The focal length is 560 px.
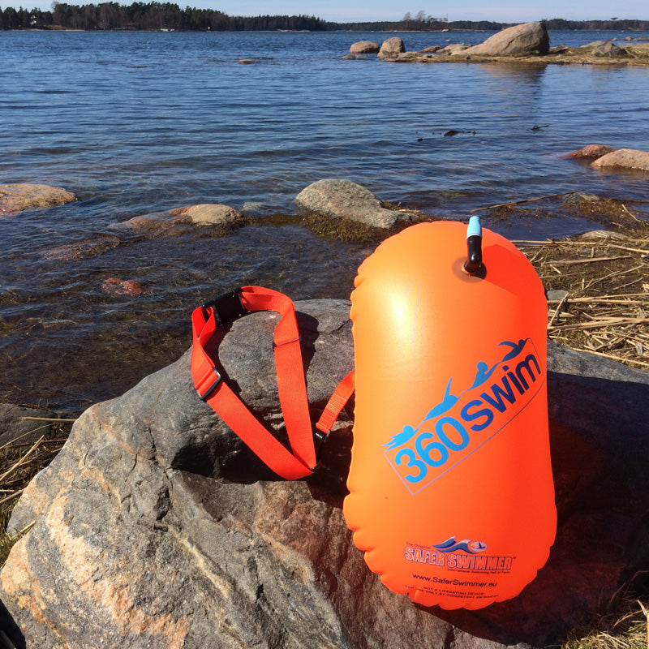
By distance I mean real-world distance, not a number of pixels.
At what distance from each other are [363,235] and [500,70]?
109ft

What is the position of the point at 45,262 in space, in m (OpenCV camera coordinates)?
(-3.60, -0.80, 7.18)

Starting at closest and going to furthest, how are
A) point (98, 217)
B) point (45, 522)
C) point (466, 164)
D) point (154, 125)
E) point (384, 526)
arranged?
point (384, 526) < point (45, 522) < point (98, 217) < point (466, 164) < point (154, 125)

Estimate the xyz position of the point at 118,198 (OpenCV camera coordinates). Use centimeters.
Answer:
(-368, -225, 990)

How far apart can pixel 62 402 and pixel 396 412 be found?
3599mm

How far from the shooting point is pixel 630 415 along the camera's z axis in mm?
2854

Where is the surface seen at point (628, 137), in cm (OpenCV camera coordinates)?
(885, -545, 1617)

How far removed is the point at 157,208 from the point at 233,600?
8.17 meters

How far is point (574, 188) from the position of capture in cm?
1093

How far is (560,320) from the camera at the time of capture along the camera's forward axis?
5043 mm

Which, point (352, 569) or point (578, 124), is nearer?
point (352, 569)

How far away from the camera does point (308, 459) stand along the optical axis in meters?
2.48

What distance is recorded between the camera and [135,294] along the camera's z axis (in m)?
6.33

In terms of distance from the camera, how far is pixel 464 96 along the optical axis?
961 inches

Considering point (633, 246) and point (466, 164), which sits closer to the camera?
point (633, 246)

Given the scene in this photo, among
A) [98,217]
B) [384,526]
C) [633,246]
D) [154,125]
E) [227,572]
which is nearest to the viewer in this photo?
[384,526]

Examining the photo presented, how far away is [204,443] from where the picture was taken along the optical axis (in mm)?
2633

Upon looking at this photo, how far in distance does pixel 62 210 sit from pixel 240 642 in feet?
28.1

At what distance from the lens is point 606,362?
10.9 ft

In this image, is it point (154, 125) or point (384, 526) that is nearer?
point (384, 526)

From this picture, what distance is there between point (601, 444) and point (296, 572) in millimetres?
1602

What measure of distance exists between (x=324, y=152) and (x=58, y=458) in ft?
38.7

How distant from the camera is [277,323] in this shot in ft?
9.89
